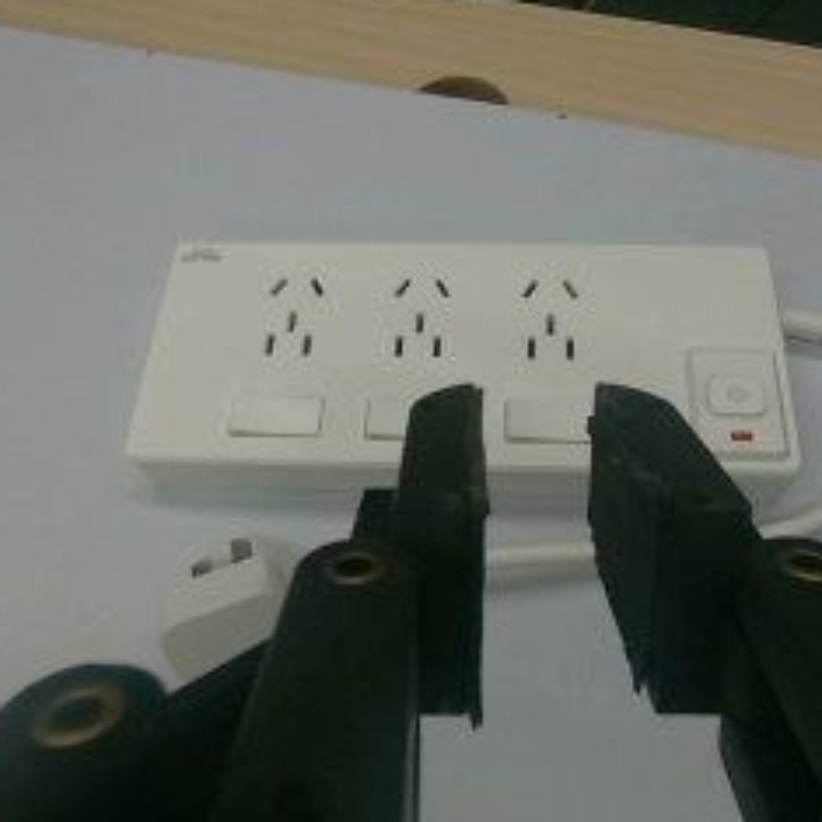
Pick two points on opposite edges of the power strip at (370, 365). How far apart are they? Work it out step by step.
True span ≈ 21.1 cm
Opposite edges: (147, 361), (786, 375)
Span in the image = sqrt((786 - 147)^2 + (375 - 361)^2) = 639 px
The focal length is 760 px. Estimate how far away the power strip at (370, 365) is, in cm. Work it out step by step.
Distance = focal length * true span / span in the image = 760 * 21.1 / 639 = 25.1 cm
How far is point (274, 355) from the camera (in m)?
0.256
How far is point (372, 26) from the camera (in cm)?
39.2
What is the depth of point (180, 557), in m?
0.251
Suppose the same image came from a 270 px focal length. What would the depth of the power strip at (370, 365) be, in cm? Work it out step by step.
Distance = focal length * true span / span in the image = 270 * 21.1 / 639 = 8.9 cm
